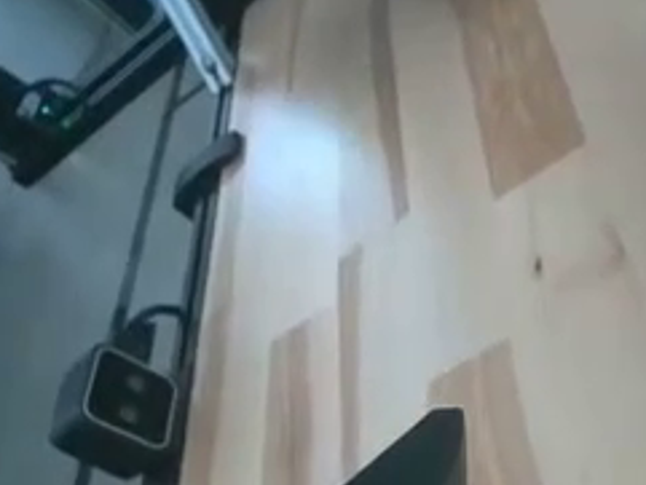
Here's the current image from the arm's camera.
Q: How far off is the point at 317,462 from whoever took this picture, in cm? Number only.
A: 34.6
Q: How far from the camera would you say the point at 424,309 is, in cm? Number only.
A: 35.4
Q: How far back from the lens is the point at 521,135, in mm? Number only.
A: 376
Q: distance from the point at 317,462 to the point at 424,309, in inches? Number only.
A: 2.9
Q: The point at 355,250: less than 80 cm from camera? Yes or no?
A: Yes
